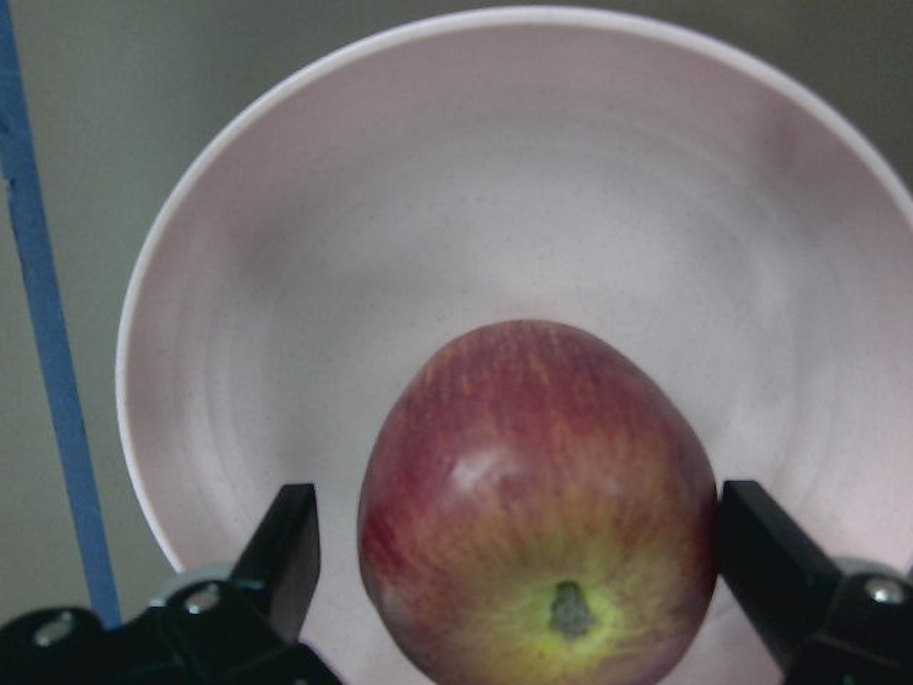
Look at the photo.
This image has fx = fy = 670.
Where do I need to move, side to side and up and down, to be pointing at the bowl @ (x=609, y=174)?
[A] left 1 inch / up 3 inches
[B] right 1 inch / down 3 inches
[C] right 1 inch / up 3 inches
[D] left 1 inch / down 3 inches
[C]
Are my fingertips within 4 inches of the apple @ (x=537, y=507)?
[A] Yes
[B] No
[A]
